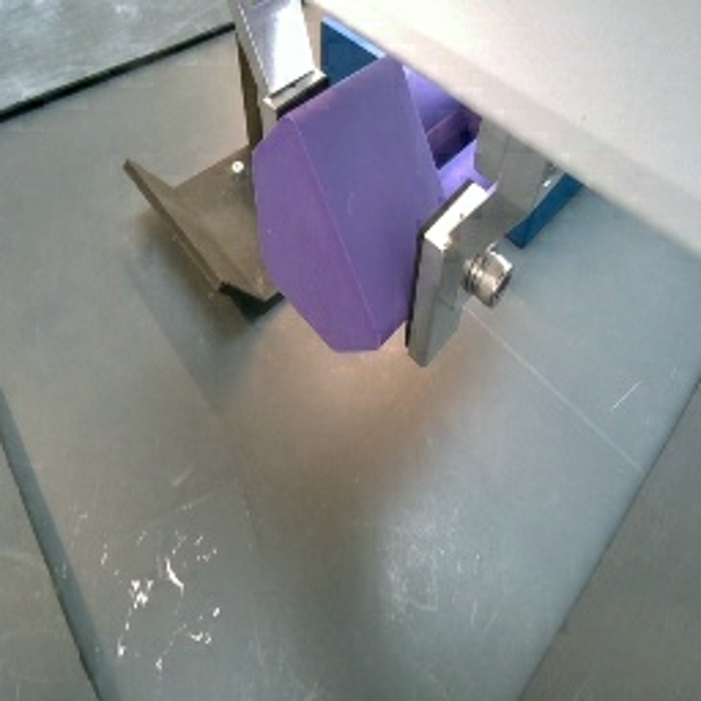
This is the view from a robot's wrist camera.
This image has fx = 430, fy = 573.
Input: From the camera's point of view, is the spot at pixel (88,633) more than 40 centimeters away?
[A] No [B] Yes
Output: A
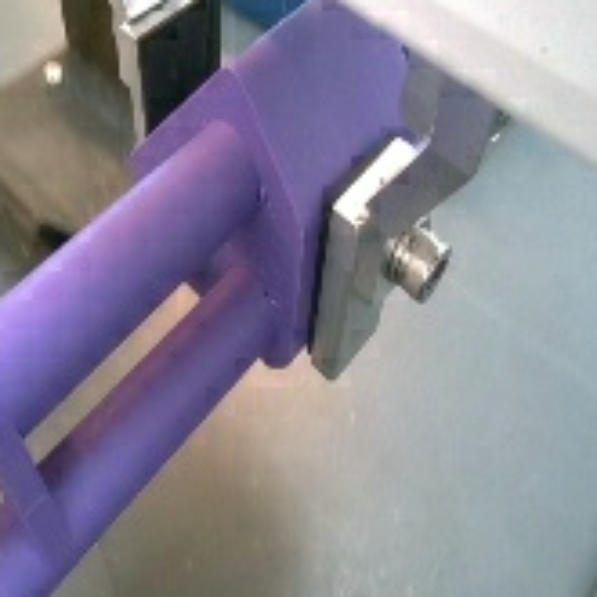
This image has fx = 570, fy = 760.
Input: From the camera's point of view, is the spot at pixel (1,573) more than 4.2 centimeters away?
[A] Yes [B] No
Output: A
